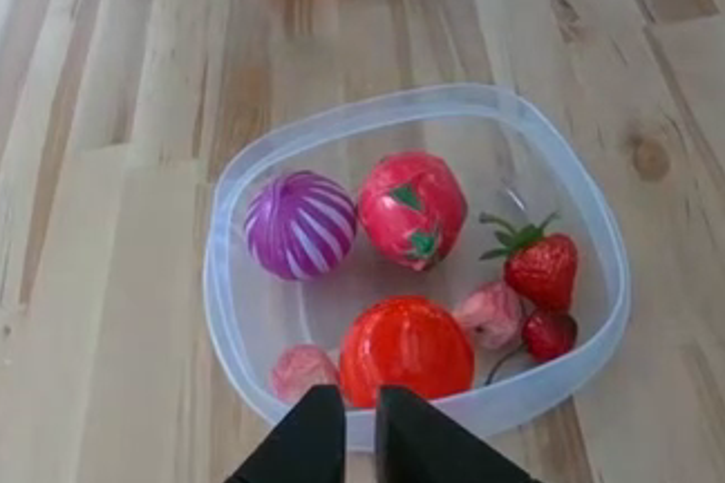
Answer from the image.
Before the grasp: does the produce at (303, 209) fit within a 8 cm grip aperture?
Yes.
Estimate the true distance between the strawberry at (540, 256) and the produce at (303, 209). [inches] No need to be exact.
Roughly 4 in.
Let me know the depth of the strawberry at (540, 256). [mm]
Roughly 317 mm.
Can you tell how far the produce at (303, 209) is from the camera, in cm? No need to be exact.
Roughly 32 cm.
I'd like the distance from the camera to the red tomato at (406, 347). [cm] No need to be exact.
Roughly 29 cm.
